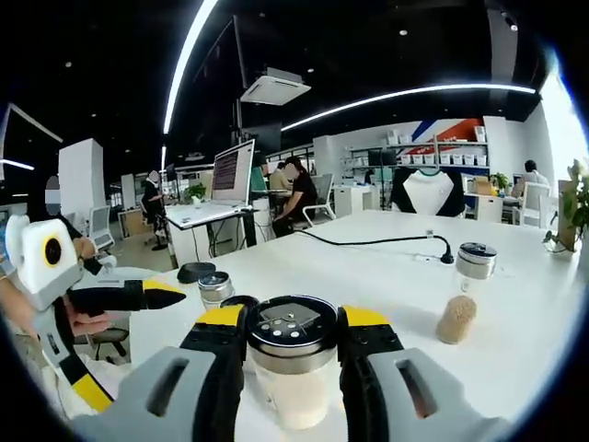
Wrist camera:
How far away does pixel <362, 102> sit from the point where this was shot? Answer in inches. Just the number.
126.2
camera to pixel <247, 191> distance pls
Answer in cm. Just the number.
64.4
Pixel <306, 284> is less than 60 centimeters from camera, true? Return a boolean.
true
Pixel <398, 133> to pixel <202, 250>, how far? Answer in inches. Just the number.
203.4
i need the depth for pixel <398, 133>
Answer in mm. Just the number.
4234
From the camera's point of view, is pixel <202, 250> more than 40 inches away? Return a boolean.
true
